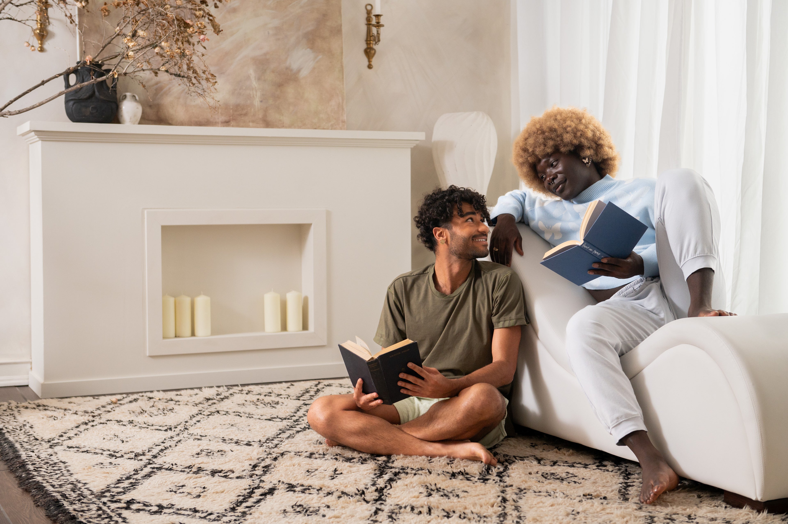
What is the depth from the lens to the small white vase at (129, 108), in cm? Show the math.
Opposite edges: (129, 92), (129, 124)
Real size across the line of sight ≈ 14.0 cm
Size in the image = 124 − 92 = 32 px
Focal length ≈ 670 px
Distance = focal length × real size / size in the image = 670 × 14.0 / 32 = 293.1 cm
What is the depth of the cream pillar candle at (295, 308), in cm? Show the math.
Opposite edges: (294, 290), (295, 331)
Real size across the line of sight ≈ 19.1 cm
Size in the image = √((295 − 294)² + (331 − 290)²) = 41 px
Distance = focal length × real size / size in the image = 670 × 19.1 / 41 = 312.1 cm
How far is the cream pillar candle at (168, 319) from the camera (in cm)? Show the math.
Opposite edges: (168, 295), (169, 338)
Real size across the line of sight ≈ 19.1 cm
Size in the image = √((169 − 168)² + (338 − 295)²) = 43 px
Distance = focal length × real size / size in the image = 670 × 19.1 / 43 = 297.6 cm
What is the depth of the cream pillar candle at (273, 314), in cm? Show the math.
Opposite edges: (272, 290), (273, 332)
Real size across the line of sight ≈ 19.7 cm
Size in the image = √((273 − 272)² + (332 − 290)²) = 42 px
Distance = focal length × real size / size in the image = 670 × 19.7 / 42 = 314.3 cm
